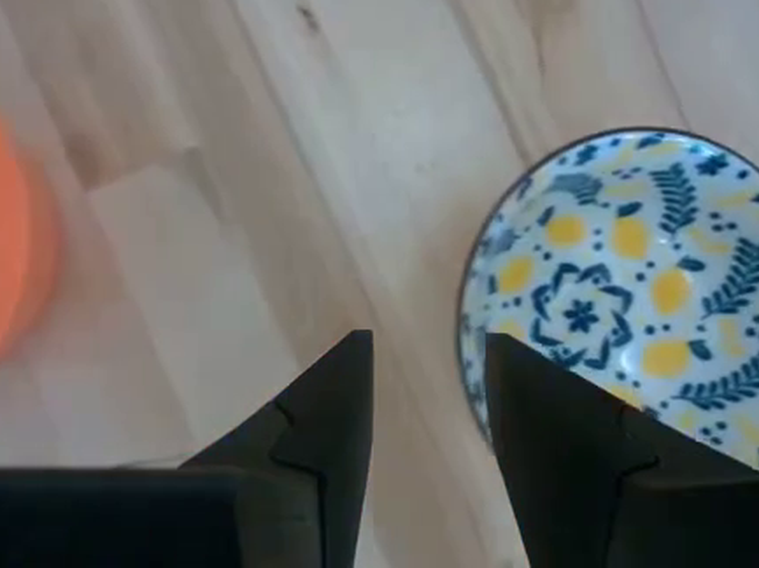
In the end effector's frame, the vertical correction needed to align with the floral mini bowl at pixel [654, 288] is 30 millimeters down.
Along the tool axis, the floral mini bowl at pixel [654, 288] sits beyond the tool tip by 100 millimeters.
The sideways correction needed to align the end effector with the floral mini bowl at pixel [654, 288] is 94 millimeters to the right.
